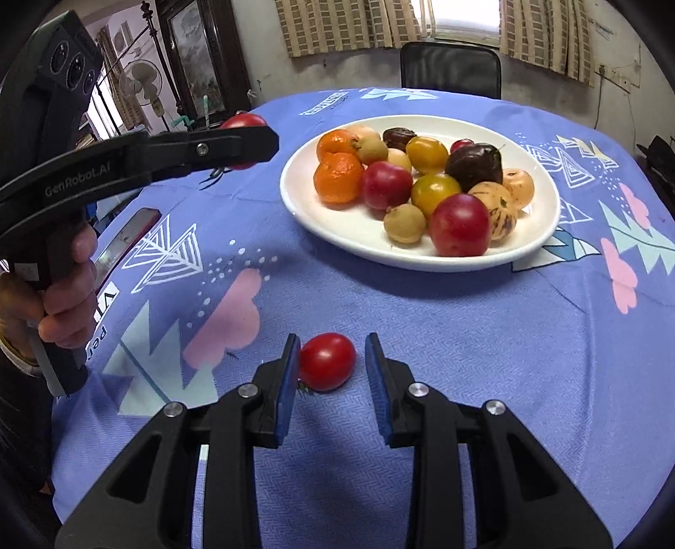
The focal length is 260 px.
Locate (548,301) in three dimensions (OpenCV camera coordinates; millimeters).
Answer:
(143, 17, 129)

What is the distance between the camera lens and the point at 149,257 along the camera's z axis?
0.773ft

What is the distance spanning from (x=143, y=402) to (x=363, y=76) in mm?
1459

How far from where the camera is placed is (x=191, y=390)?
0.139 metres

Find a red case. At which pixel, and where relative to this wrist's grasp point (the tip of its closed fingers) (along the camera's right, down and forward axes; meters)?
[126, 241], offset (-0.291, -0.085, 0.145)

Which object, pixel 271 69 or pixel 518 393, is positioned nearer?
pixel 518 393

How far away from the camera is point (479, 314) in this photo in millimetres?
139

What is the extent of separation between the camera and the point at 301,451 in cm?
11.0

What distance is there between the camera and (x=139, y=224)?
0.291m

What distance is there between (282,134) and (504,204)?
0.358 meters

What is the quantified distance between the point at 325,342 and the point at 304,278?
0.070 metres

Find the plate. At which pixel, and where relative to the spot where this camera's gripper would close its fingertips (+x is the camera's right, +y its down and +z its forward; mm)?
(337, 224), offset (1, -76, 69)

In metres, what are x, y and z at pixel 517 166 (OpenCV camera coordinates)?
(0.188, -0.113, 0.201)

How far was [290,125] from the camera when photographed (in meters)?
0.400

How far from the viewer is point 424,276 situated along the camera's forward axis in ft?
0.533

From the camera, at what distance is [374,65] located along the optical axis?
3.166ft

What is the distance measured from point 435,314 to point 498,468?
110 mm

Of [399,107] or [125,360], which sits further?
[399,107]

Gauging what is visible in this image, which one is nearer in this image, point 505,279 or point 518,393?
point 518,393
